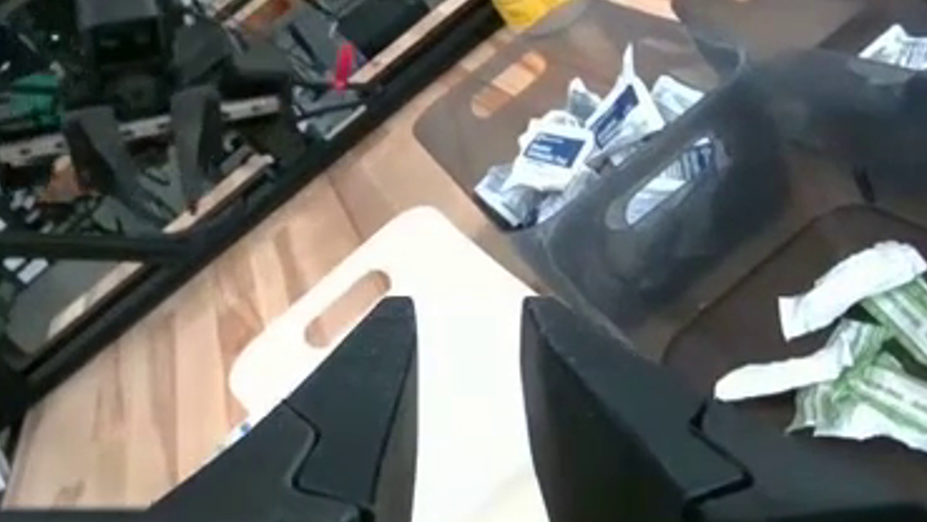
Question: can u tell if the white packet at (883,267) is left or right of gripper
Answer: right

Question: Along the gripper's pointing direction, would the white packet at (883,267) lie beyond a 80mm advance? Reply YES or NO.
Answer: YES

